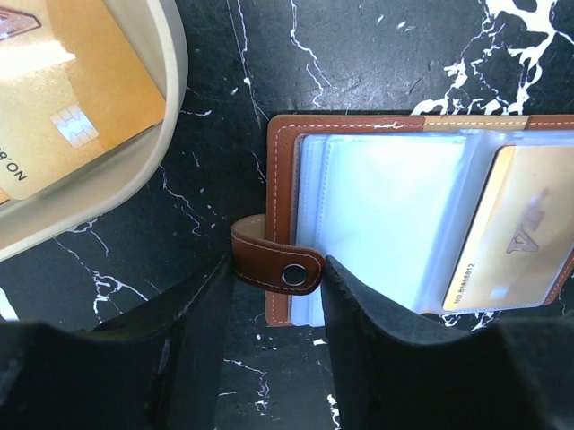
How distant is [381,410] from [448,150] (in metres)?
0.100

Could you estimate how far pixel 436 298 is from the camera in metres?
0.171

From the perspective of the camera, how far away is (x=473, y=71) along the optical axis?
0.414ft

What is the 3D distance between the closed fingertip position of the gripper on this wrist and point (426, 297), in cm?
7.8

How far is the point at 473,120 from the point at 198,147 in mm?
104

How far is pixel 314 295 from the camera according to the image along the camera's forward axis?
6.37 inches

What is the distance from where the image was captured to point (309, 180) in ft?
0.433

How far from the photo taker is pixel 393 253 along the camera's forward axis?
15.4 cm

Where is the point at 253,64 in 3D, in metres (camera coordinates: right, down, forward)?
(-0.009, -0.051, 0.116)

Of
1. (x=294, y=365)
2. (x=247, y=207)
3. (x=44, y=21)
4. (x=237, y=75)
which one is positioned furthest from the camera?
(x=294, y=365)

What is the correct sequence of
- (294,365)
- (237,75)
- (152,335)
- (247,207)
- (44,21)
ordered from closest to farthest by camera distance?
(152,335)
(44,21)
(237,75)
(247,207)
(294,365)

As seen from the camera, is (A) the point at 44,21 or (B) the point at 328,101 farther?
(B) the point at 328,101

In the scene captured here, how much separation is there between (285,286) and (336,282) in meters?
0.028

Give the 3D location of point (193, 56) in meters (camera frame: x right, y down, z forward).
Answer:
(-0.028, -0.052, 0.113)

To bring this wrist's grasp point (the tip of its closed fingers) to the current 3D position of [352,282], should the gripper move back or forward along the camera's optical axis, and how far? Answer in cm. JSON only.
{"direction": "back", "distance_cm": 4.0}

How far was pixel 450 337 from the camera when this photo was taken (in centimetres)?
6.8

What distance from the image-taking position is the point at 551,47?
4.94 inches

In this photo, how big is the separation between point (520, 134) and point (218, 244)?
0.420ft

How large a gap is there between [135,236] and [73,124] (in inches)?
2.17

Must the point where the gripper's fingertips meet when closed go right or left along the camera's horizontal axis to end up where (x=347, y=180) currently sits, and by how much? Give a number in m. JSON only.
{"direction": "right", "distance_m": 0.027}

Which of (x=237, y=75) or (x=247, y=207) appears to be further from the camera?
(x=247, y=207)

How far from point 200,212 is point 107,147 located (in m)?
0.046

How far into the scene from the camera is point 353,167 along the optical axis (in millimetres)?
131

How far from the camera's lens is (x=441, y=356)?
44 mm

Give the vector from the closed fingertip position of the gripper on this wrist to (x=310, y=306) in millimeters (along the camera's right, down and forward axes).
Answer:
(16, 23, 17)

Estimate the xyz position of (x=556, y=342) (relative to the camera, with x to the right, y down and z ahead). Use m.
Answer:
(0.026, 0.012, 0.033)

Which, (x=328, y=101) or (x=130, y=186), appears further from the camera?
(x=328, y=101)
